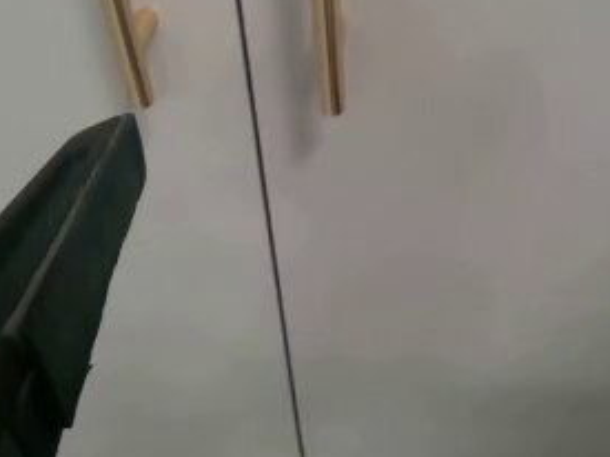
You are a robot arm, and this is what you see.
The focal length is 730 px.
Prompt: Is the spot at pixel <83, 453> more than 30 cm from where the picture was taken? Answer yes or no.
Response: yes

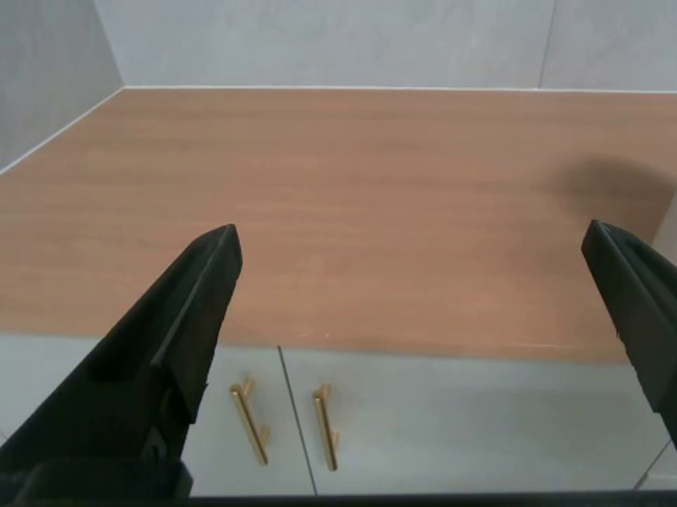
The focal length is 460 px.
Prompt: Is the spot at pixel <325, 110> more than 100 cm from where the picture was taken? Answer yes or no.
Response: no

